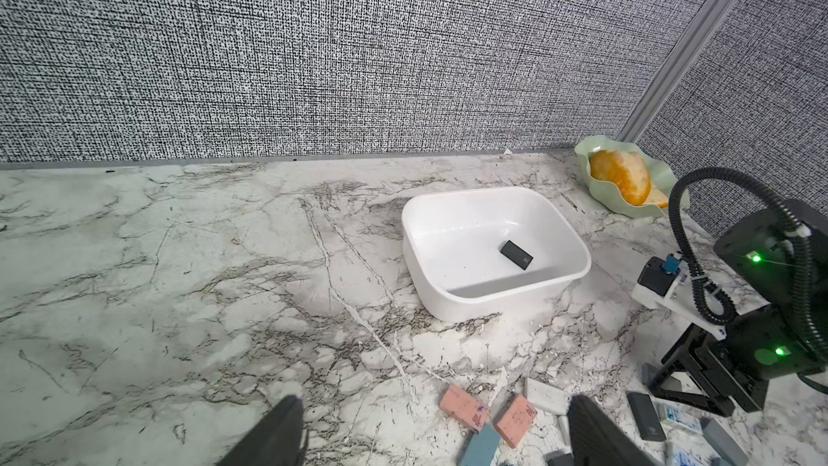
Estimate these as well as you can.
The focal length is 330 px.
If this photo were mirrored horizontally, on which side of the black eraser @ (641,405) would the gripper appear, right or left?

right

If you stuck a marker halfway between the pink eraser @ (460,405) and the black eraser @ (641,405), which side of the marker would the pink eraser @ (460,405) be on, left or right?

left

